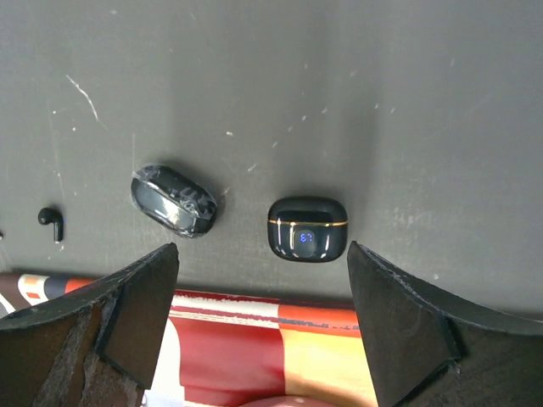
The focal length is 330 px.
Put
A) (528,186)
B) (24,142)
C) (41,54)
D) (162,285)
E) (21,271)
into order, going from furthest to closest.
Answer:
(21,271) > (24,142) > (41,54) > (528,186) > (162,285)

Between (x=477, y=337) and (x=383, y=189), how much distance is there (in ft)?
0.551

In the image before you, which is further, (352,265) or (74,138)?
(74,138)

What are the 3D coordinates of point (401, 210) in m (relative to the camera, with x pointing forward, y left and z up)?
(0.220, -0.086, -0.003)

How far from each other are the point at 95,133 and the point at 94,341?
22.3 centimetres

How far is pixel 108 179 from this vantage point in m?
0.264

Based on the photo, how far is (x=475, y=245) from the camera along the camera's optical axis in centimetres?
21.4

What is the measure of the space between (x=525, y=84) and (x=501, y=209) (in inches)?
2.92

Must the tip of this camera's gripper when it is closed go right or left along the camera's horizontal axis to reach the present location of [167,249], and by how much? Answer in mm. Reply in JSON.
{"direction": "left", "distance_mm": 38}

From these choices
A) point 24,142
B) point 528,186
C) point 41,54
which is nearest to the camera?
point 528,186

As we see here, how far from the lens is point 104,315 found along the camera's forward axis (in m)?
0.082

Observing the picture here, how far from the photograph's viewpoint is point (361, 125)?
21.4cm

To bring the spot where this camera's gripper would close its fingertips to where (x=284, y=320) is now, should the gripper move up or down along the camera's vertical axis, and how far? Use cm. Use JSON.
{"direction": "down", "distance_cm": 6.2}

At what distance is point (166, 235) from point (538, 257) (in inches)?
10.16

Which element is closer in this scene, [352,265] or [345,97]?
[352,265]

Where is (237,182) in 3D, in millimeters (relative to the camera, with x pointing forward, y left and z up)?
(241, 24, 17)

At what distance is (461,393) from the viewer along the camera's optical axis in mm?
67

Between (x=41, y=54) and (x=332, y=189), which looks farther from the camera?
(x=41, y=54)

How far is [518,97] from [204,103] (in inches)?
7.71

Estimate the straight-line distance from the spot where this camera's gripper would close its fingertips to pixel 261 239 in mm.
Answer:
98

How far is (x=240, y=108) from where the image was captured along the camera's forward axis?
0.229m

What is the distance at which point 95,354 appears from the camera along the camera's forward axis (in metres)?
0.078

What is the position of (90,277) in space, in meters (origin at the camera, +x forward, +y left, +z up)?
(0.290, 0.159, -0.063)

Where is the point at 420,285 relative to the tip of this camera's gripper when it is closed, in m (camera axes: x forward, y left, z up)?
(-0.052, -0.047, -0.003)

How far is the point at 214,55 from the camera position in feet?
0.737

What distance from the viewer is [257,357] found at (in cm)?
26.2

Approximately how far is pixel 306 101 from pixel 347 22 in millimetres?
52
